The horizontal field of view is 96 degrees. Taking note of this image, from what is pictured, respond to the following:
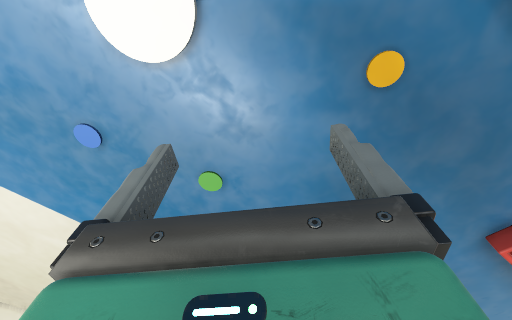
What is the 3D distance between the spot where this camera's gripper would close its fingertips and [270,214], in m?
0.093

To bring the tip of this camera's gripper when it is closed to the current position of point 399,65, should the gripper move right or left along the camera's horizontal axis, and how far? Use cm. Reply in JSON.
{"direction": "right", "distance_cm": 16.8}

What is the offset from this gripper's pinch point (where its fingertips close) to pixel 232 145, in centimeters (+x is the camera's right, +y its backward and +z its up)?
(-3.1, -17.9, 1.2)

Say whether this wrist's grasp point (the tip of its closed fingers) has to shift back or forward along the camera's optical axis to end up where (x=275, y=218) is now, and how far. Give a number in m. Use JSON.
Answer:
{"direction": "back", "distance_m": 0.090}

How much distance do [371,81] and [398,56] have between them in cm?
3.5

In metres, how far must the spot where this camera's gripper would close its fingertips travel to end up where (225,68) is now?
0.160

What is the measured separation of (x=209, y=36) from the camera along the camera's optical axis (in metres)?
0.264

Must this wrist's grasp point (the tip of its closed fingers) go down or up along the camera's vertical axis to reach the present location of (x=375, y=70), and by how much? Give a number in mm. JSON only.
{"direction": "up", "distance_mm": 94}

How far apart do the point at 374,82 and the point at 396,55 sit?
34 millimetres

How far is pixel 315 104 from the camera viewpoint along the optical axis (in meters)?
0.299

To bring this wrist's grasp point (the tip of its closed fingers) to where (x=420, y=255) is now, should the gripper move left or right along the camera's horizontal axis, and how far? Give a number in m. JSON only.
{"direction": "right", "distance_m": 0.045}

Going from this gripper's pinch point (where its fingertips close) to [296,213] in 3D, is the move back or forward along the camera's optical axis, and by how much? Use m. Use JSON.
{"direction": "back", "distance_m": 0.090}

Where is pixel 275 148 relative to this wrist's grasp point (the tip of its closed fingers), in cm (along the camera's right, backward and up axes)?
(3.3, -17.6, 0.7)

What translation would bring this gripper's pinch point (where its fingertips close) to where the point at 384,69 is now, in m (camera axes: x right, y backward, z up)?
(0.152, -0.102, 0.095)

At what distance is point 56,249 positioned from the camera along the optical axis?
2105 mm

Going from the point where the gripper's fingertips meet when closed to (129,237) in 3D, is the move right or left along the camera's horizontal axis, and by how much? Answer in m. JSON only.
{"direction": "left", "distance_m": 0.038}

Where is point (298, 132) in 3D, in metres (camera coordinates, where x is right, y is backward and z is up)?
(0.060, -0.323, 0.039)

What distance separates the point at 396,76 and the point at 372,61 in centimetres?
3.6

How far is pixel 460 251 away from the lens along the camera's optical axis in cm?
43.7

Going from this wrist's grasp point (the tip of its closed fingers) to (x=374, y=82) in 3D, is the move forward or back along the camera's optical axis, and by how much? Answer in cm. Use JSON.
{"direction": "forward", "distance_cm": 11.0}
